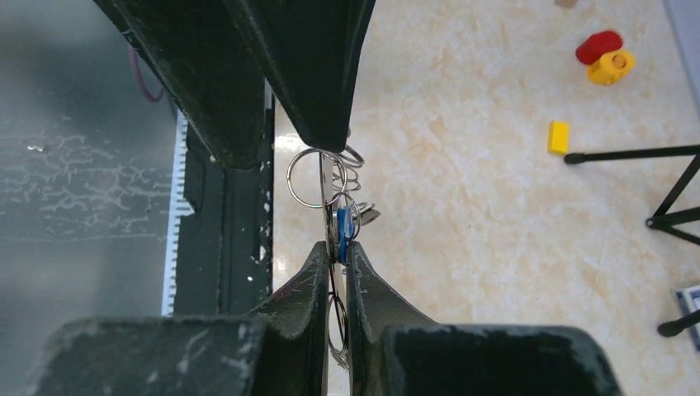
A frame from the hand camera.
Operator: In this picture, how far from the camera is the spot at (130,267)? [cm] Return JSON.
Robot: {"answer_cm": 43.7}
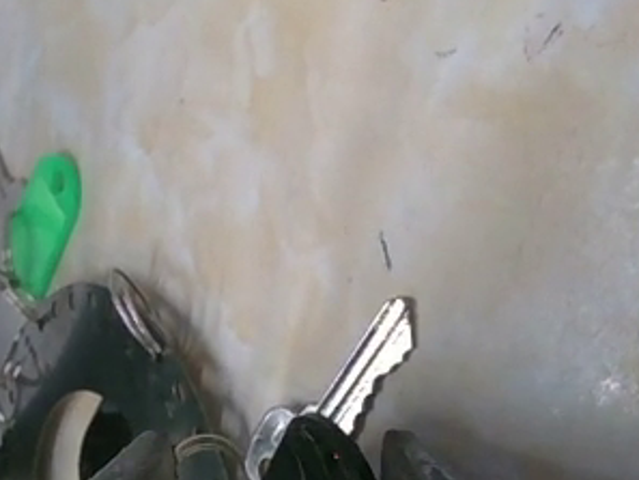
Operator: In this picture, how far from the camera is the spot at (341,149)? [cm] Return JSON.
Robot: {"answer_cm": 16.4}
